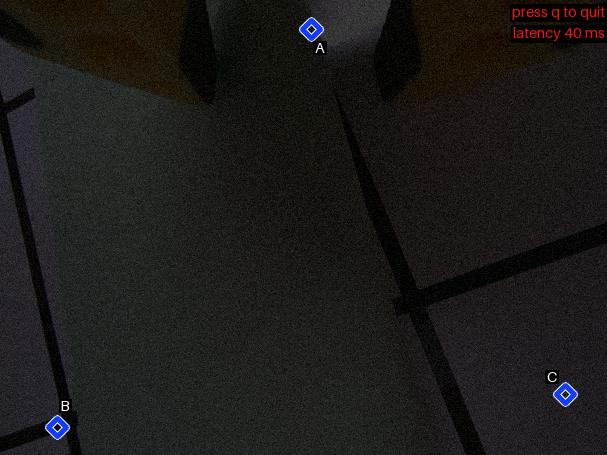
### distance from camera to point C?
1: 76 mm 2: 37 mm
1: 76 mm

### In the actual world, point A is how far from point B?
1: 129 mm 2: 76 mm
1: 129 mm

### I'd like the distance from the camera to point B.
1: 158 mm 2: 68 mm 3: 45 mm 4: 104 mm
4: 104 mm

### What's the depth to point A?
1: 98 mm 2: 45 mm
1: 98 mm

